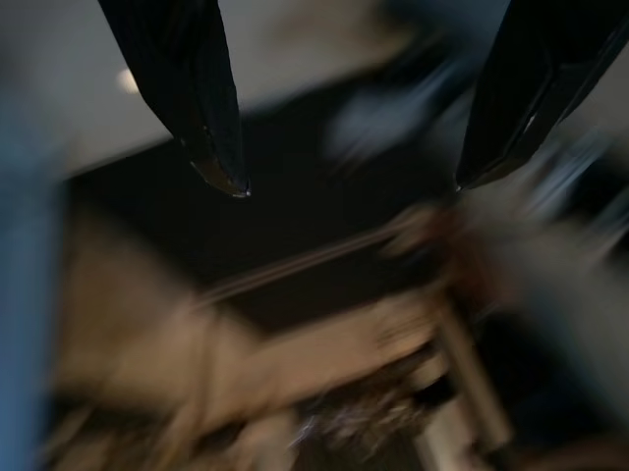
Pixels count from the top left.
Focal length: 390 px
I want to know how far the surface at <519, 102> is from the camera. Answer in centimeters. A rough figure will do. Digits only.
7
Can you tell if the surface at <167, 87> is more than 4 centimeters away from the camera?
yes
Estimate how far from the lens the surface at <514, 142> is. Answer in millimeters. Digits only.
80
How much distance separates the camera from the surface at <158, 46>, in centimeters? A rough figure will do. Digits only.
6
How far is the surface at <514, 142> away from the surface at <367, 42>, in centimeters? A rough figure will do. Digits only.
92
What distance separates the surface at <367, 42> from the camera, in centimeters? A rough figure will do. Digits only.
89
